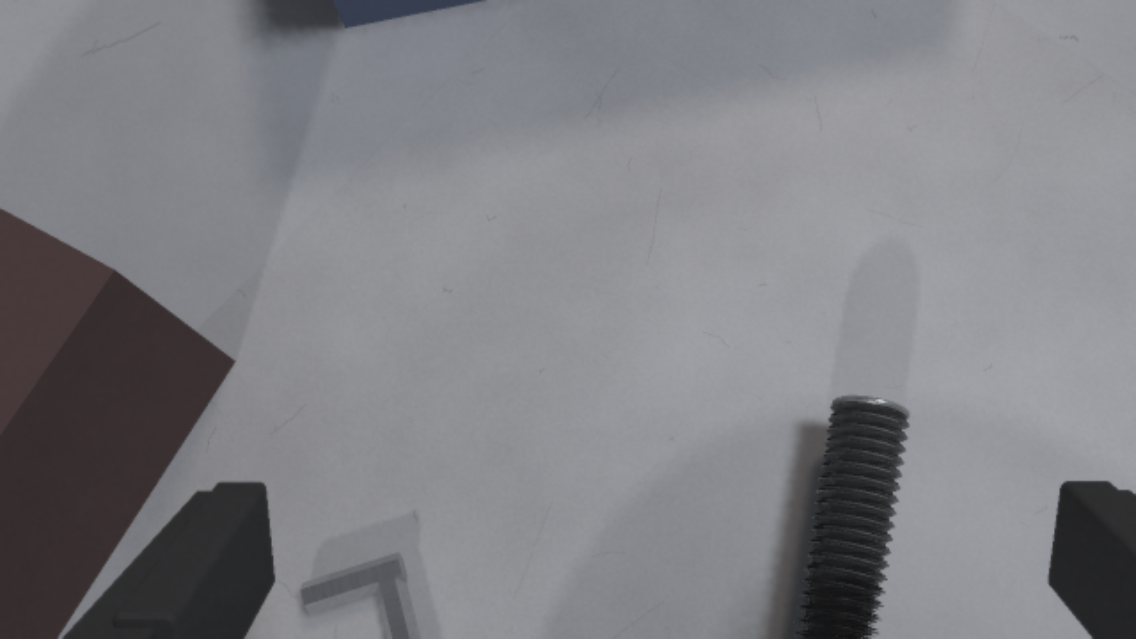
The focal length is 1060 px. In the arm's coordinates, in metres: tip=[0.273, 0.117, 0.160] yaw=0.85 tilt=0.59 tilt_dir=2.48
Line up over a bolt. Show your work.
Bolt: at (852, 519)
Going straight down, the gripper lands at: (648, 577)
Gap right in the picture ~ 0.039 m
Gap up in the picture ~ 0.009 m
Picture right, in the arm's axes = (cos(yaw), sin(yaw)) = (cos(0.85), sin(0.85)) = (0.660, 0.751)
Picture up, in the arm's axes = (-sin(yaw), cos(yaw)) = (-0.751, 0.660)
Move = gap right * picture right + gap up * picture up = 0.039 * (0.660, 0.751) + 0.009 * (-0.751, 0.660) = (0.019, 0.035) m
Goal = tip + move = (0.273, 0.117) + (0.019, 0.035) = (0.292, 0.152) m
Length of the move = sqrt(0.019**2 + 0.035**2) = 0.040 m
Lined up already (within 0.02 m)? 0.040 >= 0.02, so no
